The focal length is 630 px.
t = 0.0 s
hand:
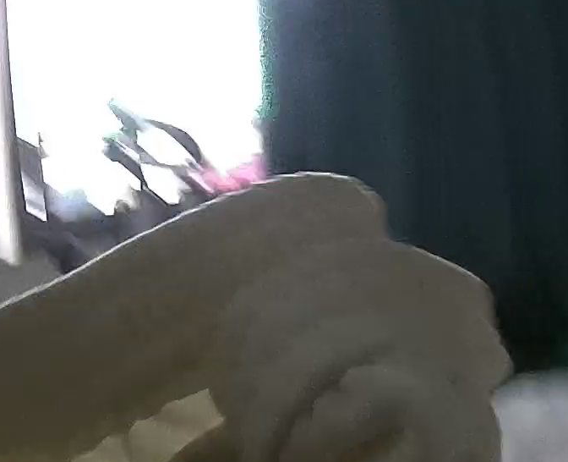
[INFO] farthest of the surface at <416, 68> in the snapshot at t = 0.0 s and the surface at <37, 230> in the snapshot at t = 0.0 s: The surface at <37, 230> in the snapshot at t = 0.0 s
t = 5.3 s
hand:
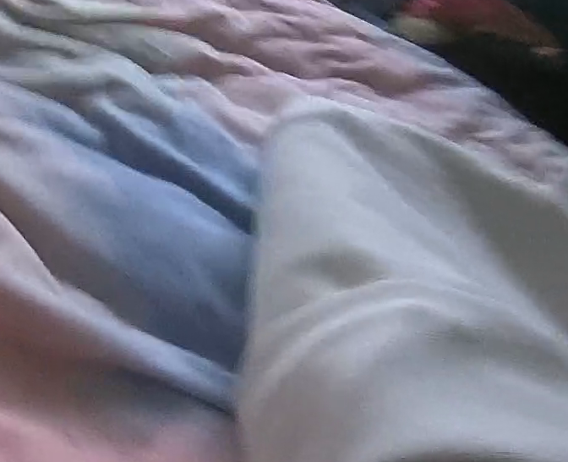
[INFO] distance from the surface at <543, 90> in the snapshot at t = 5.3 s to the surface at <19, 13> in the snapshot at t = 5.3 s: 3 feet
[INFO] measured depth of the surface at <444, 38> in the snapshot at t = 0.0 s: 5 feet
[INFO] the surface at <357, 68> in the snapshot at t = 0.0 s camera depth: 5 feet
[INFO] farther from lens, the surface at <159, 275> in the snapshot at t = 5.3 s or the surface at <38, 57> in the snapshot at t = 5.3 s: The surface at <38, 57> in the snapshot at t = 5.3 s
